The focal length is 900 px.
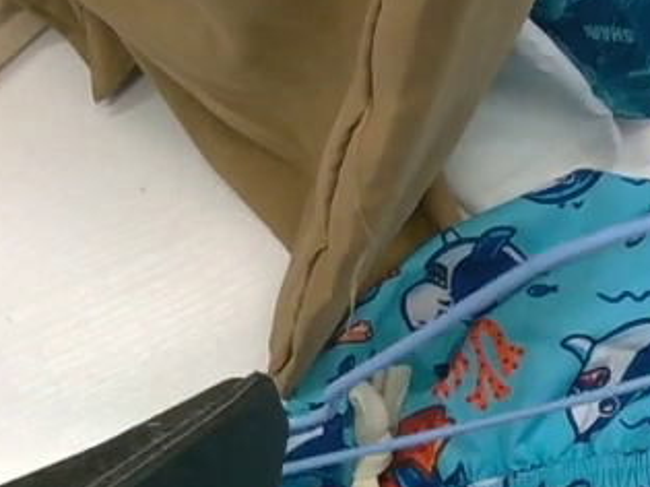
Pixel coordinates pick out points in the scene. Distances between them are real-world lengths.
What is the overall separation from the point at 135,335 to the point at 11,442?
65 millimetres

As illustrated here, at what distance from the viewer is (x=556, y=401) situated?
0.368 meters

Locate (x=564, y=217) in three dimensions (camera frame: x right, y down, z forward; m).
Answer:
(0.112, -0.013, 0.412)

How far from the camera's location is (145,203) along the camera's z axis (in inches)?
17.89

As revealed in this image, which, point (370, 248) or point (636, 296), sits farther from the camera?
point (636, 296)

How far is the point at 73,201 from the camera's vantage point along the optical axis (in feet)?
1.499

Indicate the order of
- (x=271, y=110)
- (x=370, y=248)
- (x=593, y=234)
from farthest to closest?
1. (x=593, y=234)
2. (x=271, y=110)
3. (x=370, y=248)

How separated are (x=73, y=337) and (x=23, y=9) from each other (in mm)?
158

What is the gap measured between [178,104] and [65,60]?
7.8 cm

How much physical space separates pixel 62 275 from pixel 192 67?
0.514 ft

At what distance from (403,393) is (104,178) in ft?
0.590

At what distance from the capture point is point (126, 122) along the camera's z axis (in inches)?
18.59

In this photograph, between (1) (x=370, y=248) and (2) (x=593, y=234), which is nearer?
(1) (x=370, y=248)

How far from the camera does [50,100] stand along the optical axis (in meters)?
0.479

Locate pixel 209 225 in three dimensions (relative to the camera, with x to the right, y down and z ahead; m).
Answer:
(-0.051, -0.008, 0.448)

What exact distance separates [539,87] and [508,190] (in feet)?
0.189

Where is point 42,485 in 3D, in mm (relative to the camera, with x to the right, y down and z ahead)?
(-29, 26, 104)

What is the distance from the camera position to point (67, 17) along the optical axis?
471mm

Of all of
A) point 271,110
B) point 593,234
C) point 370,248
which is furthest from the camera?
point 593,234

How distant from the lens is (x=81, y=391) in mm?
419

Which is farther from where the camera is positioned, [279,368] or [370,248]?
[279,368]

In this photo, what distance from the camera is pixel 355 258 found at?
0.912 feet

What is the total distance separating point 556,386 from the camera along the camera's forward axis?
1.208 feet
